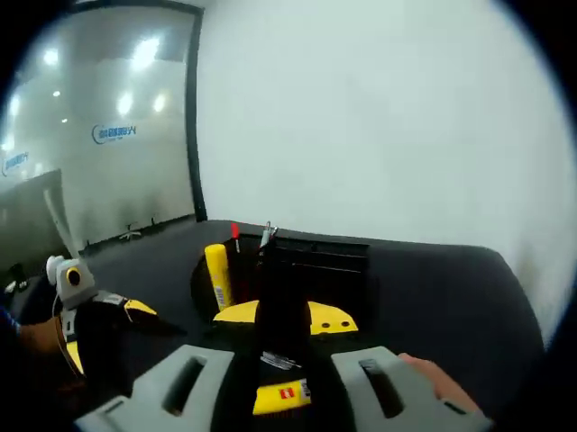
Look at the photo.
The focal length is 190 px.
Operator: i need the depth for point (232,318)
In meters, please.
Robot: 0.08 m
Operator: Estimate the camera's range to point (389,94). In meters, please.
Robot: 0.37 m
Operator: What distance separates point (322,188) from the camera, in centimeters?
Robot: 57 cm
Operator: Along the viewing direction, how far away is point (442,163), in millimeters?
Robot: 343 mm
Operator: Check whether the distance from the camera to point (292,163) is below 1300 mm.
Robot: yes
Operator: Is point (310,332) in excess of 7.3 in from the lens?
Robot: no
